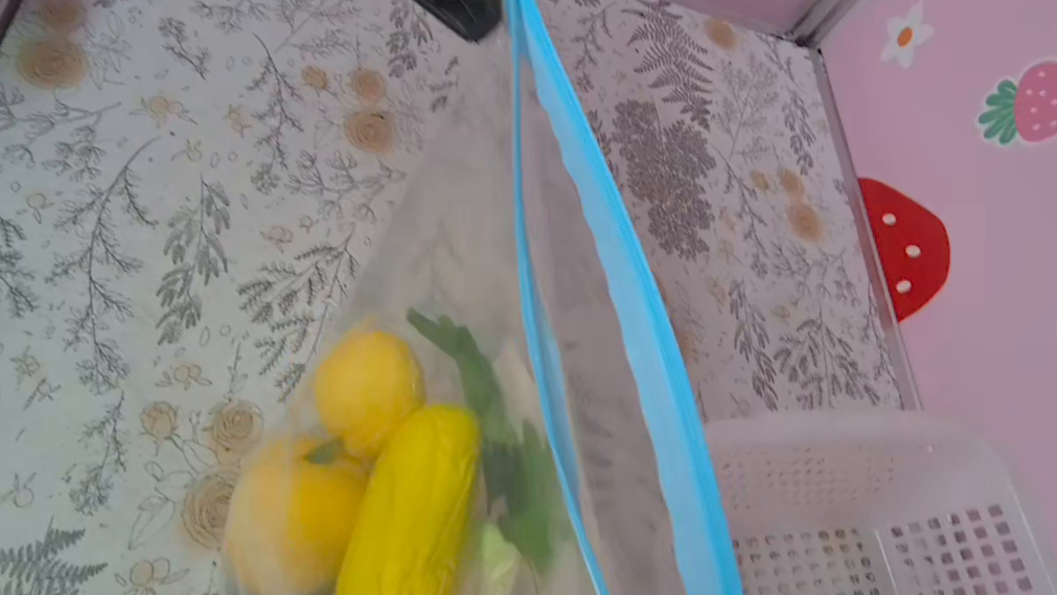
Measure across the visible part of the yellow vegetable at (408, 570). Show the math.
Physical size ≈ 4.7 cm
Opposite edges: (345, 556), (457, 581)
Size in the image = √((457 - 345)² + (581 - 556)²) = 115 px
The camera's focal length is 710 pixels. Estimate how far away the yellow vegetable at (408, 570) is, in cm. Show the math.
Distance from the camera = focal length × physical size / size in the image = 710 × 4.7 / 115 = 29.0 cm
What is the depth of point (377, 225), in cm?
49.0
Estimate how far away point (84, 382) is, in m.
0.378
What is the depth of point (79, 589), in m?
0.338
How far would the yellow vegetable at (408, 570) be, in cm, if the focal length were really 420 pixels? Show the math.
Distance from the camera = focal length × physical size / size in the image = 420 × 4.7 / 115 = 17.2 cm
